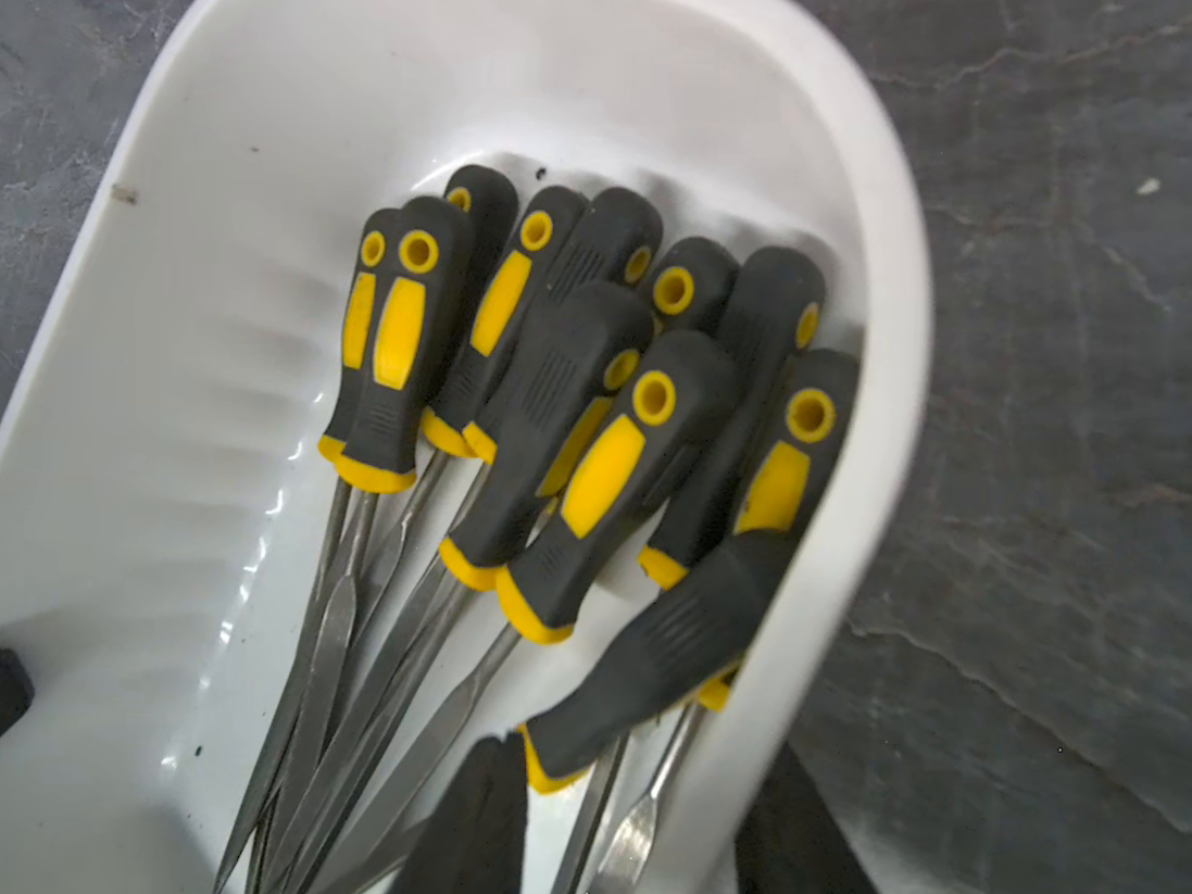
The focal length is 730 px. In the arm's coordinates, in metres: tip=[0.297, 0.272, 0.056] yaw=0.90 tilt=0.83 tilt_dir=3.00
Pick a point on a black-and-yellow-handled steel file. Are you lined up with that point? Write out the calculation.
Black-and-yellow-handled steel file: pixel (679, 642)
Spot straight below the gripper: (707, 729)
Offset right in the picture ~ -0.001 m
Offset up in the picture ~ 0.014 m
Picture right, in the arm's axes = (cos(yaw), sin(yaw)) = (cos(0.90), sin(0.90)) = (0.622, 0.783)
Picture up, in the arm's axes = (-sin(yaw), cos(yaw)) = (-0.783, 0.622)
Move = offset right * picture right + offset up * picture up = -0.001 * (0.622, 0.783) + 0.014 * (-0.783, 0.622) = (-0.012, 0.008) m
Target = tip + move = (0.297, 0.272) + (-0.012, 0.008) = (0.285, 0.280) m
Length of the move = sqrt((-0.012)**2 + 0.008**2) = 0.014 m
Lined up (within 0.02 m)? 0.014 < 0.02, so yes
